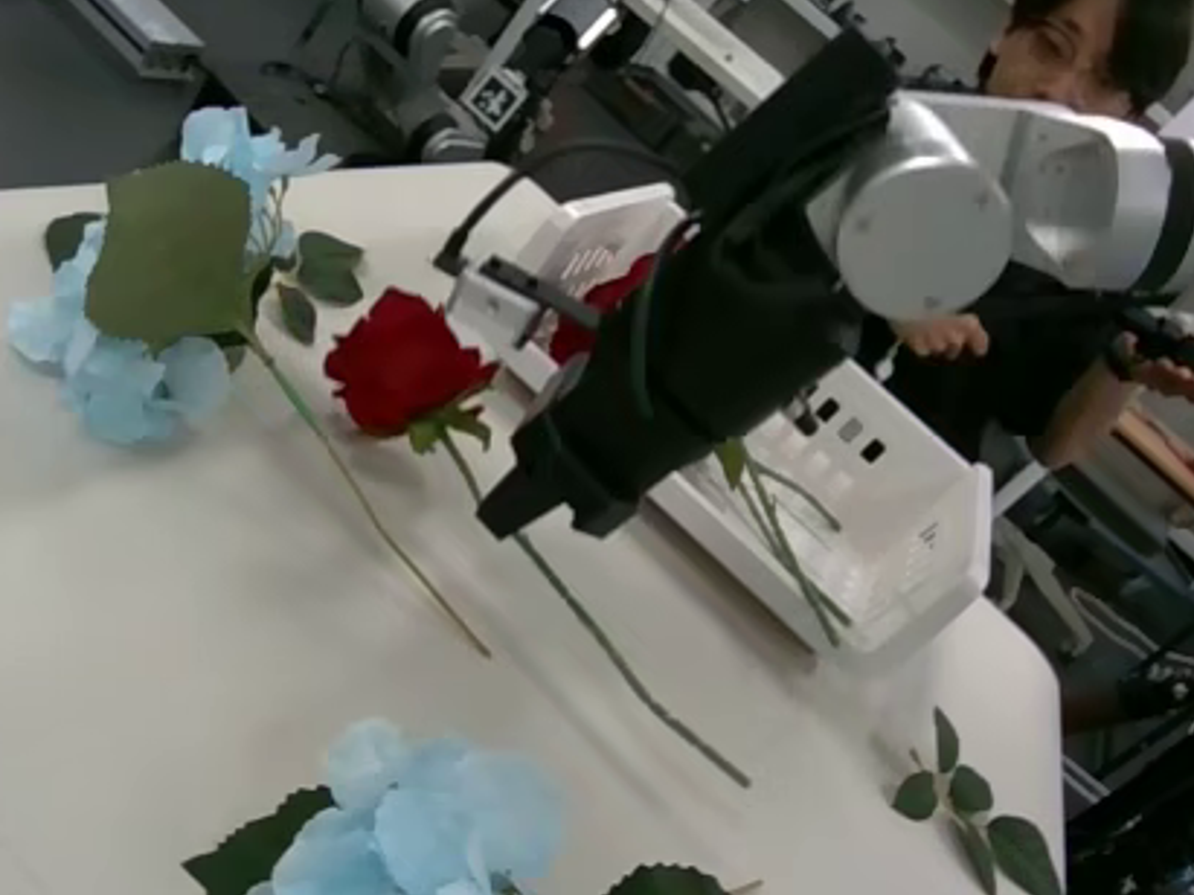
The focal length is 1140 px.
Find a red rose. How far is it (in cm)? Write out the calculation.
Pixel: (399, 361)
Opposite edges: (355, 324), (440, 408)
Span in pixels = √((440 - 355)² + (408 - 324)²) = 120 px
Physical span ≈ 5.9 cm
Distance = focal length · physical span / span in pixels = 1140 · 5.9 / 120 = 56.0 cm
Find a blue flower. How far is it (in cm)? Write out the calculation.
Pixel: (108, 387)
Opposite edges: (52, 280), (185, 423)
Span in pixels = √((185 - 52)² + (423 - 280)²) = 195 px
Physical span ≈ 9.0 cm
Distance = focal length · physical span / span in pixels = 1140 · 9.0 / 195 = 52.6 cm
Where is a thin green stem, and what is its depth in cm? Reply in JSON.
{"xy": [594, 626], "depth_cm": 63.7}
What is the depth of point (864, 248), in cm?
43.5
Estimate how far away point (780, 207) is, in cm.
46.6
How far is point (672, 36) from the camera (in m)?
3.002
